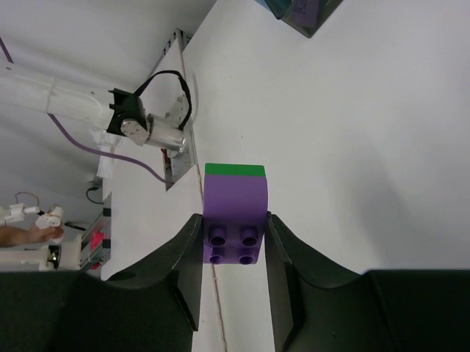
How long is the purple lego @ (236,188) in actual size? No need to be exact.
Approx. 5 cm
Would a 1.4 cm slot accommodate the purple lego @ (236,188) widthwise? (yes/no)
No
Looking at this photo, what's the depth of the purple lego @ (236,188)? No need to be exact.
Approx. 14 cm
